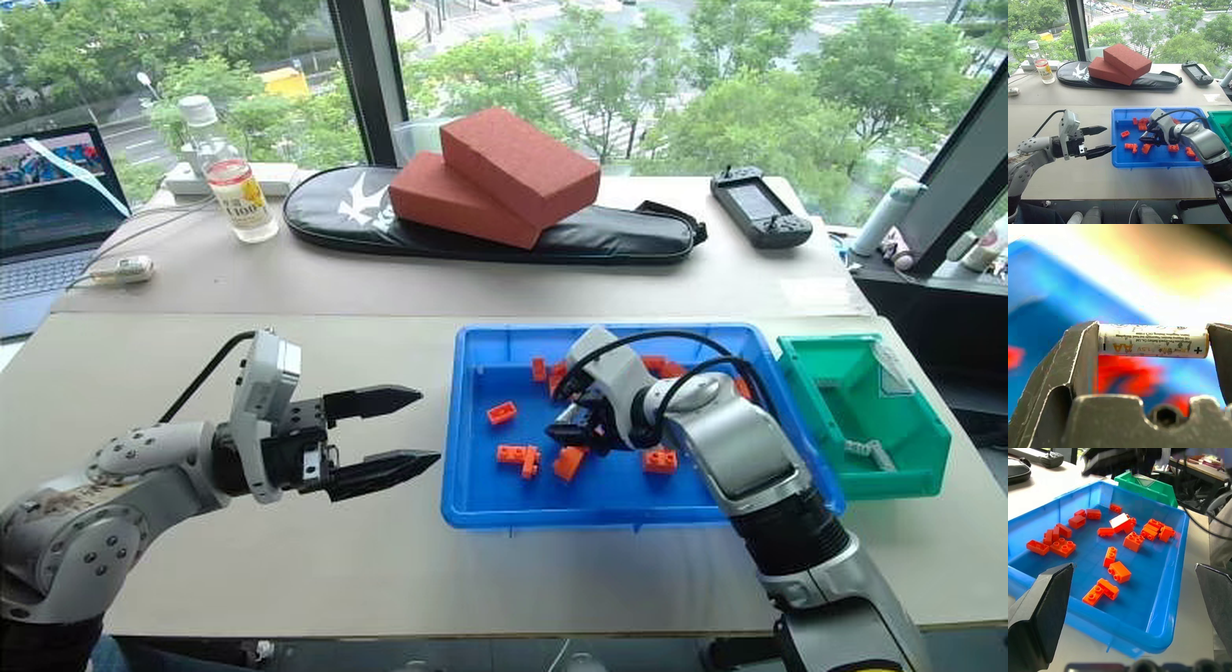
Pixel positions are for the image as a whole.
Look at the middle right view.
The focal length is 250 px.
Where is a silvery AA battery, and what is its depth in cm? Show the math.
Pixel: (1153, 346)
Opposite edges: (1153, 356), (1154, 325)
Size in the image = sqrt((1154 - 1153)^2 + (356 - 325)^2) = 31 px
Real size: about 1.3 cm
Depth = focal length * real size / size in the image = 250 * 1.3 / 31 = 10.5 cm
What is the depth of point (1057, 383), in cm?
6.2
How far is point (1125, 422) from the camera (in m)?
0.053
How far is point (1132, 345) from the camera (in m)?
0.107
